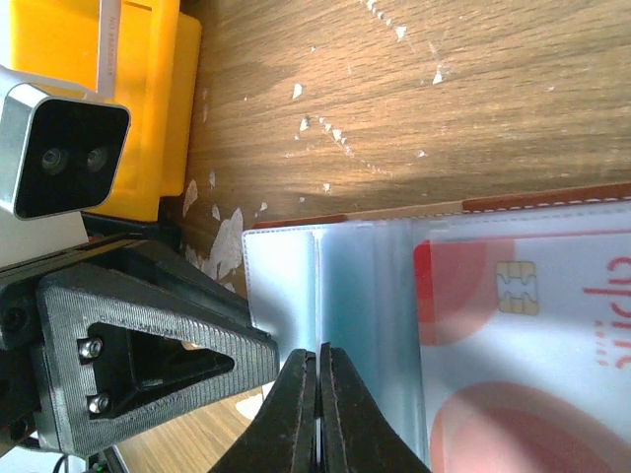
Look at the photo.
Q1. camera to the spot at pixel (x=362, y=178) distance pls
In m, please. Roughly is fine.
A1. Approx. 0.13m

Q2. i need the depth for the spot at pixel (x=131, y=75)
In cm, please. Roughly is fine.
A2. Approx. 19cm

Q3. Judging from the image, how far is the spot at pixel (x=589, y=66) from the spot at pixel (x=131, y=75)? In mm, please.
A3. Approx. 190mm

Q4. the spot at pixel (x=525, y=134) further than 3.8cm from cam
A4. Yes

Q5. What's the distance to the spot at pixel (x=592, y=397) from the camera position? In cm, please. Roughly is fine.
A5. Approx. 7cm

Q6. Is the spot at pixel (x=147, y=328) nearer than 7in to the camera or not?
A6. Yes

